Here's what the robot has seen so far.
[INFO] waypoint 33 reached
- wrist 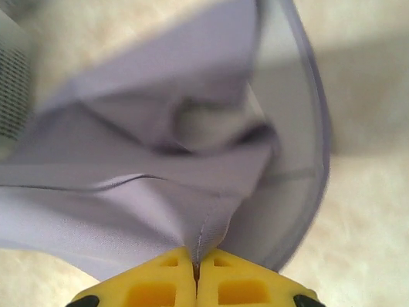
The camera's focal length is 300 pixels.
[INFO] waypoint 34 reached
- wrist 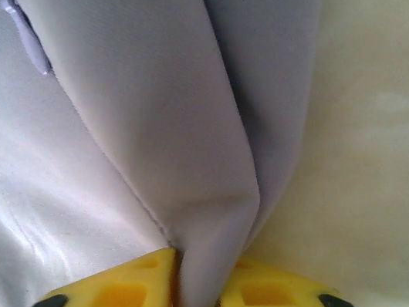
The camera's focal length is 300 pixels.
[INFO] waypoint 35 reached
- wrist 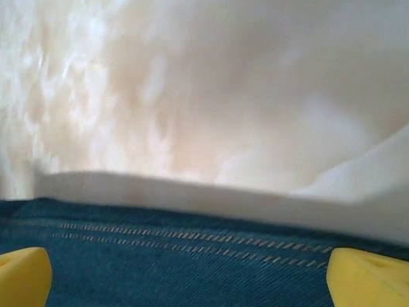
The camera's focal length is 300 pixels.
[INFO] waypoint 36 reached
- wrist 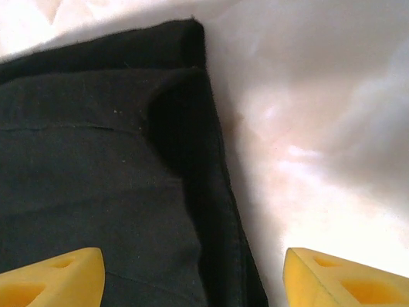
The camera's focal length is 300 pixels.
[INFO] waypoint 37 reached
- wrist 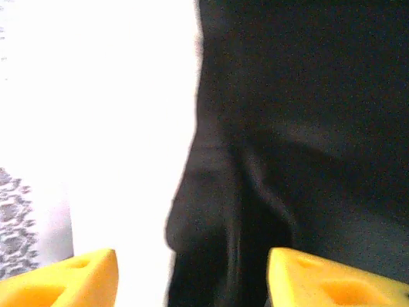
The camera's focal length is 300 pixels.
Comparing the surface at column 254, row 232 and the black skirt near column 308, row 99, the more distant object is the surface at column 254, row 232.
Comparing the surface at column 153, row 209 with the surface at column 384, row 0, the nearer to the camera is the surface at column 384, row 0.
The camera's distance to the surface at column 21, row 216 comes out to 0.450 meters.
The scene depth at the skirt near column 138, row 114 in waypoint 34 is 0.070 meters.
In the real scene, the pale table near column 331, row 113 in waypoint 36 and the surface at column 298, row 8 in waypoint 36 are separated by 0.040 meters, point to point.
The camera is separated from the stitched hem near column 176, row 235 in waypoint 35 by 0.139 meters.
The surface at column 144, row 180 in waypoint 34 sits 0.079 meters from the camera.
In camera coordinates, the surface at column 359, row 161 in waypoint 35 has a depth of 0.097 meters.
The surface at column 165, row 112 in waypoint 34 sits 0.069 meters from the camera.
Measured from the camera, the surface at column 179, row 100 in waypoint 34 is 0.068 meters away.
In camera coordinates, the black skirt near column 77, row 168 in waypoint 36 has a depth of 0.187 meters.
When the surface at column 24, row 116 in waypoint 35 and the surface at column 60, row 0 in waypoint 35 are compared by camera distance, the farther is the surface at column 24, row 116 in waypoint 35.
